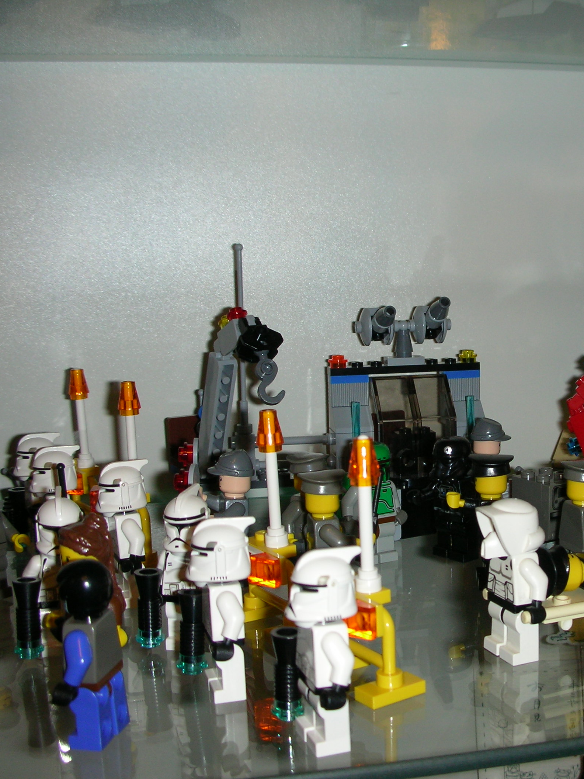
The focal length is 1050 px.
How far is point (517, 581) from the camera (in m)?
0.27
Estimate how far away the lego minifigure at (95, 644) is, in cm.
23.9
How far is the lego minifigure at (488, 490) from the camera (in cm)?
34.6
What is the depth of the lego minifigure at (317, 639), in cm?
22.8
